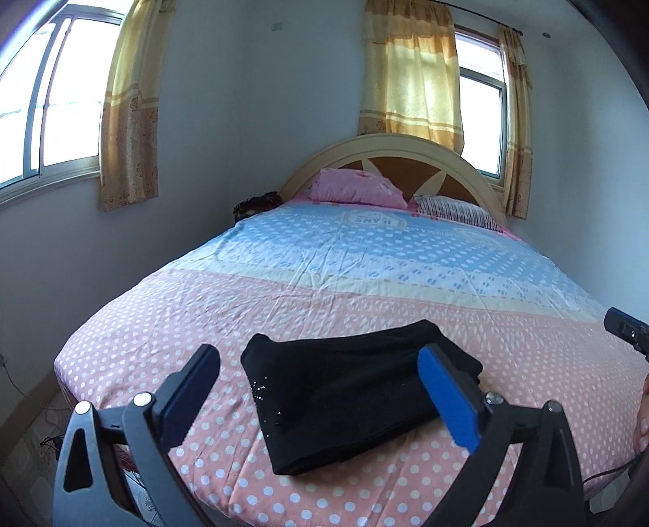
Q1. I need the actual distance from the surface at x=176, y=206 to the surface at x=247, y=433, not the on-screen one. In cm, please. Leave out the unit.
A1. 156.3

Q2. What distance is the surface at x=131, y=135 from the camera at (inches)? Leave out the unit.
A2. 30.5

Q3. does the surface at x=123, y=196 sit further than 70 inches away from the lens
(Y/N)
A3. N

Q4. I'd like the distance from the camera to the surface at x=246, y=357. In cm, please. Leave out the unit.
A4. 26.9

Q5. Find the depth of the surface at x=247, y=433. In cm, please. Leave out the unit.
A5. 21.8

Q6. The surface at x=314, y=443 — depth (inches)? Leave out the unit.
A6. 6.9

